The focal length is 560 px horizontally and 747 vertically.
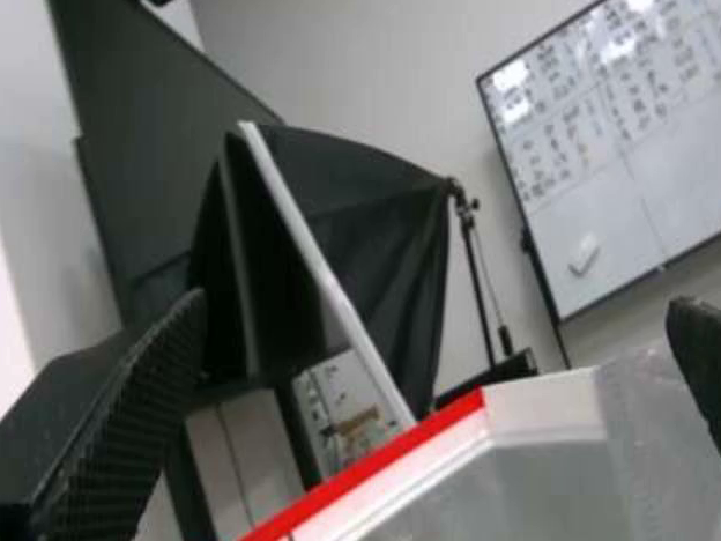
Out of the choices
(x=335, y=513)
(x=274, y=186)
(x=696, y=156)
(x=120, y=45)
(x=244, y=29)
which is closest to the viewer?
(x=335, y=513)

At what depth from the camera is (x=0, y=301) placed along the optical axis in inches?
33.95

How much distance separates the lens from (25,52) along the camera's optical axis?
3.443ft

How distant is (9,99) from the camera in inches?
38.43

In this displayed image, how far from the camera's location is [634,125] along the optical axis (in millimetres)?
2283

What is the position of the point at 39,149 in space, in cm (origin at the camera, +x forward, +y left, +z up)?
(99.8, 55.6, 15.7)

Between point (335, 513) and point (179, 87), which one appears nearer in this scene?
point (335, 513)

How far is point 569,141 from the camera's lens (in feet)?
7.71

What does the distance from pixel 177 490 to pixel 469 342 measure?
197.5 centimetres

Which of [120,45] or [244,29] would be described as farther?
[244,29]

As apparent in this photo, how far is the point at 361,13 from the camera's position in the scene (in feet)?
9.13

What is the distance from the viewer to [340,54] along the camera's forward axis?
2808 mm

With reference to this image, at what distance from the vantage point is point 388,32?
9.003 feet

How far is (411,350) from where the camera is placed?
1255 millimetres

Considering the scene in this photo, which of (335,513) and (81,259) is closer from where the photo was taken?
(335,513)

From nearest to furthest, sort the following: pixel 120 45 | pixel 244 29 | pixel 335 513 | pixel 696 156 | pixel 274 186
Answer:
1. pixel 335 513
2. pixel 120 45
3. pixel 274 186
4. pixel 696 156
5. pixel 244 29

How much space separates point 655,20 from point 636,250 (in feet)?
2.36

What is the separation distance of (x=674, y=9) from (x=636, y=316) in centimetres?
101.6

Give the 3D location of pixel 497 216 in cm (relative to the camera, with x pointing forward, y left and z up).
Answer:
(261.4, -64.6, 18.5)

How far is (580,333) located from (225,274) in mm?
2044

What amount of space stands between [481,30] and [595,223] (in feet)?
2.86

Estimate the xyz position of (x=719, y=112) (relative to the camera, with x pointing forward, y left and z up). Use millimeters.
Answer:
(2201, -1457, 480)

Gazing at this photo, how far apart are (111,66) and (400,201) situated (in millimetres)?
673
